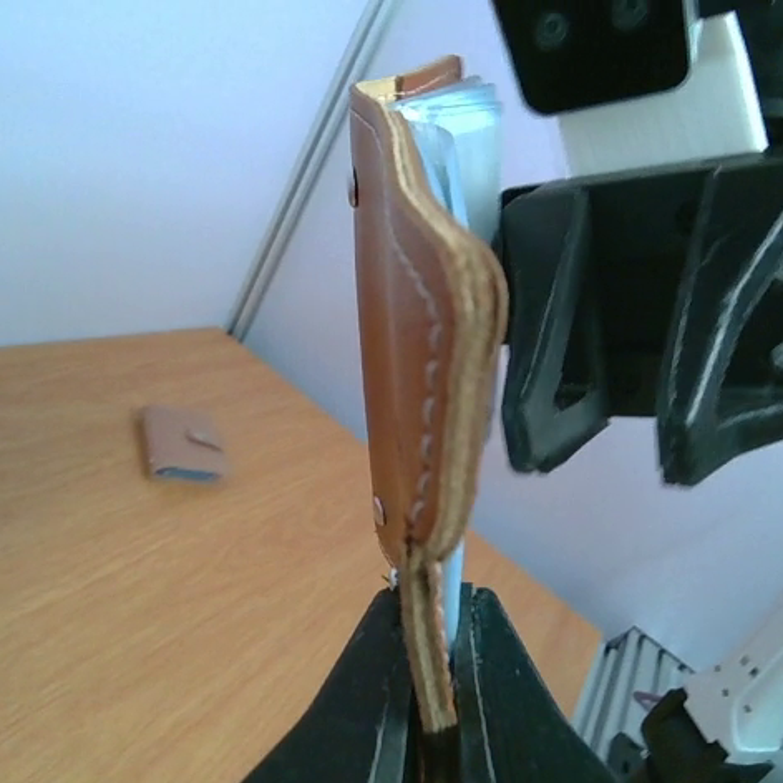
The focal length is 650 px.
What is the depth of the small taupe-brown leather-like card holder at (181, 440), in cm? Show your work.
Physical span ≈ 8.2 cm
Edge pixels: (145, 443), (223, 443)
Span in pixels = 223 − 145 = 78 px
Distance = focal length × physical span ÷ span in pixels = 650 × 8.2 ÷ 78 = 68.3 cm
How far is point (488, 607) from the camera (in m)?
0.08
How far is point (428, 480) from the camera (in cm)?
7.4
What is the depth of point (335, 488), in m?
0.79
